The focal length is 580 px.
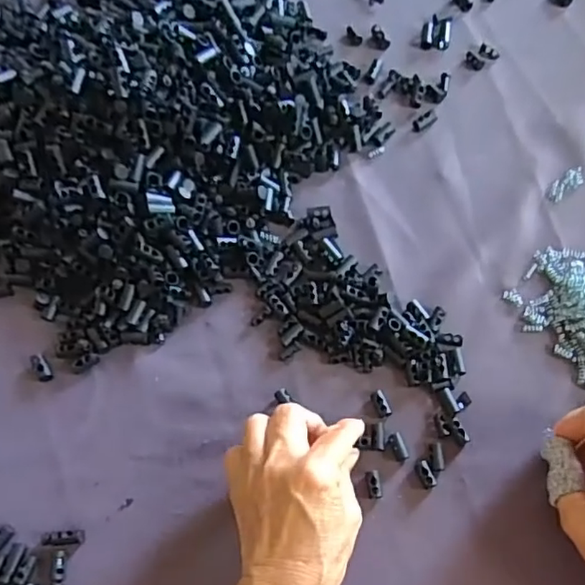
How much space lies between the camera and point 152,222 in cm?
43.8

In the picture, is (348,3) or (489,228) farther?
(348,3)

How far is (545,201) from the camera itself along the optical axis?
432 millimetres

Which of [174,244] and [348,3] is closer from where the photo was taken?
[174,244]

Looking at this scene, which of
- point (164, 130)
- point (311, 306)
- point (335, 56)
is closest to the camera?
point (311, 306)

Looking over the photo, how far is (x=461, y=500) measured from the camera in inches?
13.48

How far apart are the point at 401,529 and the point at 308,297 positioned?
172 mm

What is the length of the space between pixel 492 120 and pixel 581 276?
15.0 centimetres

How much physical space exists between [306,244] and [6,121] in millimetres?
221

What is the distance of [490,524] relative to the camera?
333 mm

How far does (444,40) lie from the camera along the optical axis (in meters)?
0.510

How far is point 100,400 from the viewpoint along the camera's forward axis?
422mm

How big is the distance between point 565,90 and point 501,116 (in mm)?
57

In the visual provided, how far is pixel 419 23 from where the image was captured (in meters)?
0.521

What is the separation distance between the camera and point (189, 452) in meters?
0.396

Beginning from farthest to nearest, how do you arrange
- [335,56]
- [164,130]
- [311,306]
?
1. [335,56]
2. [164,130]
3. [311,306]

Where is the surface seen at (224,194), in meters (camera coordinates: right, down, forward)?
(-0.043, -0.065, 0.463)

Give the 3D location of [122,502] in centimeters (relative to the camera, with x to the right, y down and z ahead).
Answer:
(-11.0, 14.1, 38.9)

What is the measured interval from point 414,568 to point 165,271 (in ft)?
0.866

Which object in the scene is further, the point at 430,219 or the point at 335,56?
the point at 335,56

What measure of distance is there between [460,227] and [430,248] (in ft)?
0.093

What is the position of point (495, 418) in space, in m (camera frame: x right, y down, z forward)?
(0.139, 0.085, 0.370)

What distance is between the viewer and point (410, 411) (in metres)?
0.376
